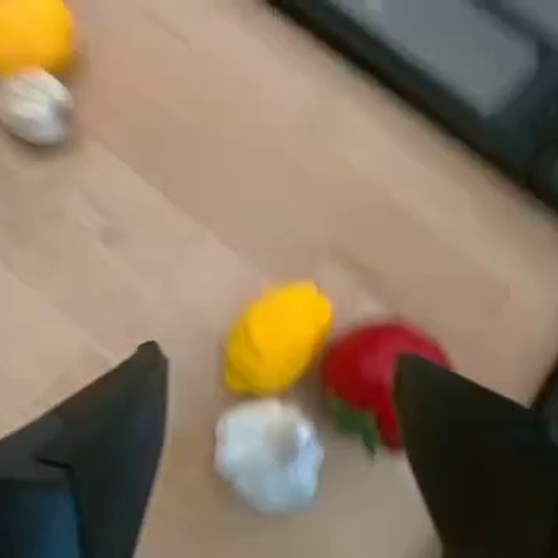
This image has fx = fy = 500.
Please work out how wide the garlic bulb at <268, 451> is. I need it in inches.
=> 2
Looking at this photo, what's the depth of the garlic bulb at <268, 451> in inches?
=> 9
